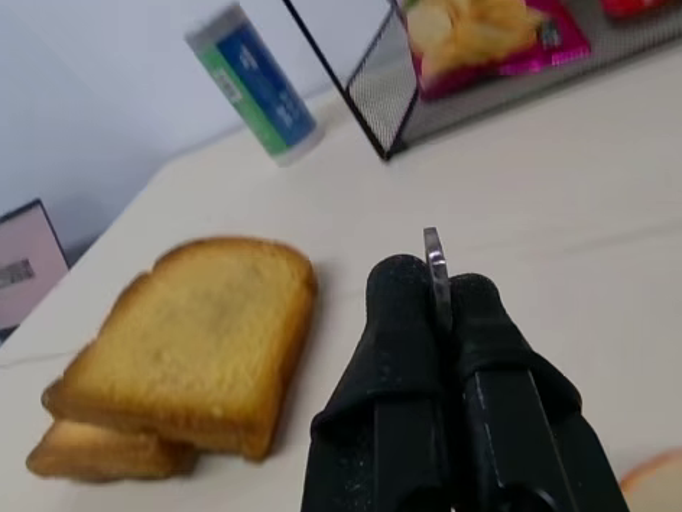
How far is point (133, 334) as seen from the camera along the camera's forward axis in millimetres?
306

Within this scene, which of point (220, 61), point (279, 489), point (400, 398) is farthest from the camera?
point (220, 61)

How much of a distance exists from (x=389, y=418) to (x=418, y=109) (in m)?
0.443

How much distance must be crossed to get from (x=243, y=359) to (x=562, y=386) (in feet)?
0.772

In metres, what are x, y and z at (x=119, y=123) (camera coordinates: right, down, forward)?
(-0.316, -0.189, 0.832)

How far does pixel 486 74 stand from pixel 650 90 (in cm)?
13.7

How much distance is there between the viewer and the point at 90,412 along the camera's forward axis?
0.909 ft

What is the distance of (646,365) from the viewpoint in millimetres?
195

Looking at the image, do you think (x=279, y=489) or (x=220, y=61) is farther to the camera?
(x=220, y=61)

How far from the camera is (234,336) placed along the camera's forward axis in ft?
0.984

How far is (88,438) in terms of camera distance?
30.0 cm

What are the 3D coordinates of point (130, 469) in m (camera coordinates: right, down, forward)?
(-0.105, 0.107, 0.290)

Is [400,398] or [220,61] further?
[220,61]

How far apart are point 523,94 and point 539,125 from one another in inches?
1.89

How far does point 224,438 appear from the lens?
263 mm

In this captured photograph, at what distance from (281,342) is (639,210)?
184mm

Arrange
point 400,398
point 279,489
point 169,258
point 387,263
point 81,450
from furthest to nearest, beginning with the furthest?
point 169,258
point 81,450
point 279,489
point 387,263
point 400,398

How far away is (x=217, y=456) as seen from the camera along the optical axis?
287 mm

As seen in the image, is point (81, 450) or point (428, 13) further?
point (428, 13)

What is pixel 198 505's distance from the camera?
26.9 cm

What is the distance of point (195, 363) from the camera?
0.287m

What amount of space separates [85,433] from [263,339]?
10.7 cm

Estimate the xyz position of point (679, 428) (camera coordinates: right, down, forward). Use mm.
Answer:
(106, 54, 172)
